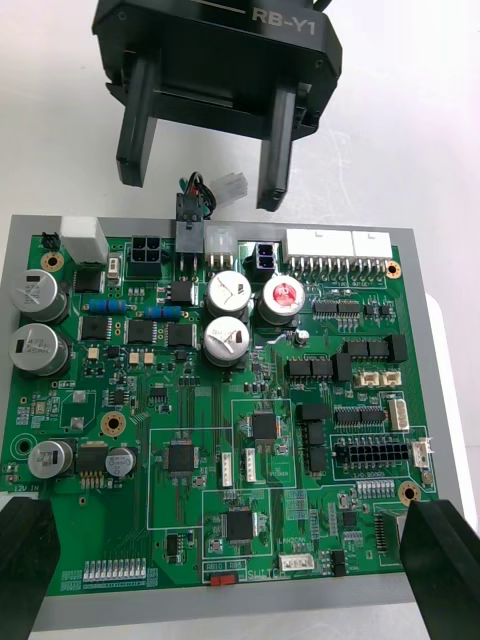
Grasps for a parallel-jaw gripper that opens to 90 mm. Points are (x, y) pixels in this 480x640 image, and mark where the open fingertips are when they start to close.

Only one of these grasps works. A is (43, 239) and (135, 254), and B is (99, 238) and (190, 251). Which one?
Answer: A

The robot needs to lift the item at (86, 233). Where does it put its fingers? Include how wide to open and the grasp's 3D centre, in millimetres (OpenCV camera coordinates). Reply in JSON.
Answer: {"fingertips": [[87, 283], [92, 214]], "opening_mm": 32, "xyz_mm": [-61, -31, 165]}

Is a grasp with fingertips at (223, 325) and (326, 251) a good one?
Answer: No

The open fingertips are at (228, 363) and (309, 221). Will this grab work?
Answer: No

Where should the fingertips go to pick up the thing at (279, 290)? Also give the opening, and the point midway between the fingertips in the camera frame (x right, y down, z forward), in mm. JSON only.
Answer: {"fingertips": [[251, 209], [295, 374]], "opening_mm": 78, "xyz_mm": [16, -15, 172]}

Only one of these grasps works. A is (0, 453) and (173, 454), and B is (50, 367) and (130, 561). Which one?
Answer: A

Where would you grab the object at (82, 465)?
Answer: [[86, 507], [89, 410]]

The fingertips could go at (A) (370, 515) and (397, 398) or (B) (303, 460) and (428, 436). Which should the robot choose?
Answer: B

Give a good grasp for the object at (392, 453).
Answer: [[364, 415], [371, 490]]

